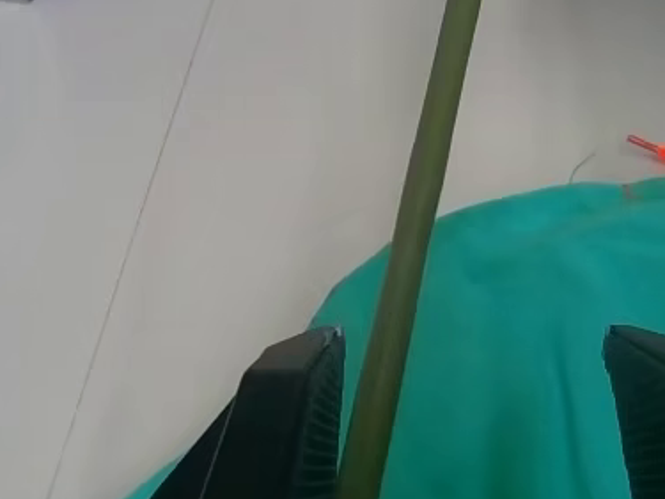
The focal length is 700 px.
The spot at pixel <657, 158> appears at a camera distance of 9.1 inches.
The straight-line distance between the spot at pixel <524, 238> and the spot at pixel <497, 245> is 0.3 inches.
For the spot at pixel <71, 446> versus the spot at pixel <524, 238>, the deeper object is the spot at pixel <71, 446>.
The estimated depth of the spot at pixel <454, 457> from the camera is 6.7 inches.
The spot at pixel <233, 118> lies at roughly 11.8 inches from the camera.
